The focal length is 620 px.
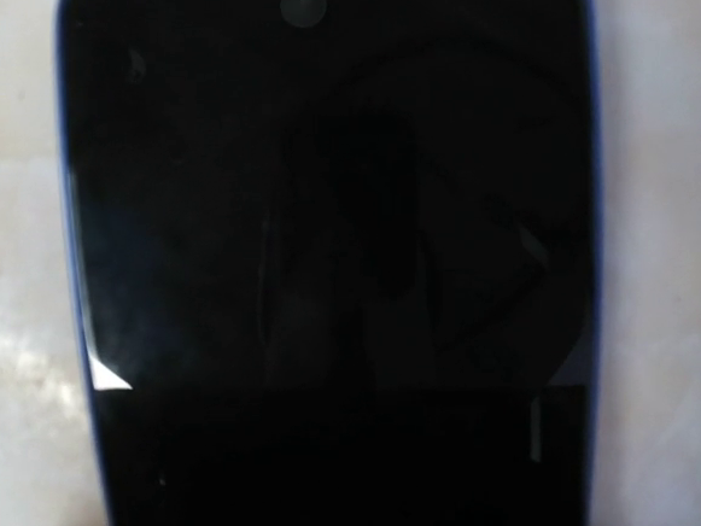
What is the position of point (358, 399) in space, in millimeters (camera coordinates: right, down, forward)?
(1, 19, 84)

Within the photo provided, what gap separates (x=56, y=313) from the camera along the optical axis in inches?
3.45

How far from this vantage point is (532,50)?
8.2 cm

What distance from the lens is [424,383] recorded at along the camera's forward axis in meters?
0.084

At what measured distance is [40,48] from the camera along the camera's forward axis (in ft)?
0.272

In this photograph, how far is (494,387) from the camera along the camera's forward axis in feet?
0.277

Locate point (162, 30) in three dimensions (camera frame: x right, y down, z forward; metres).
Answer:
(-0.024, -0.030, 0.075)

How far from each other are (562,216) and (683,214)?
0.023 m

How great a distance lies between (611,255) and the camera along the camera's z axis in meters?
0.089

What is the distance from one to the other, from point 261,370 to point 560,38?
6.3 cm

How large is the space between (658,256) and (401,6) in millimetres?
53

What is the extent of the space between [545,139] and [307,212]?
0.034 m

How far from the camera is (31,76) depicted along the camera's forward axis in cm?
8.3

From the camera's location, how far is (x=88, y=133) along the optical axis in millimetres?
78

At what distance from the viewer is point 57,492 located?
0.091 meters

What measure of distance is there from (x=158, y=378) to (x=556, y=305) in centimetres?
5.7

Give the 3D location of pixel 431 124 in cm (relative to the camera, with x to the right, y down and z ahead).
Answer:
(1.0, -1.8, 7.8)

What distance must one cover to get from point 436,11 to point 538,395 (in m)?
0.055
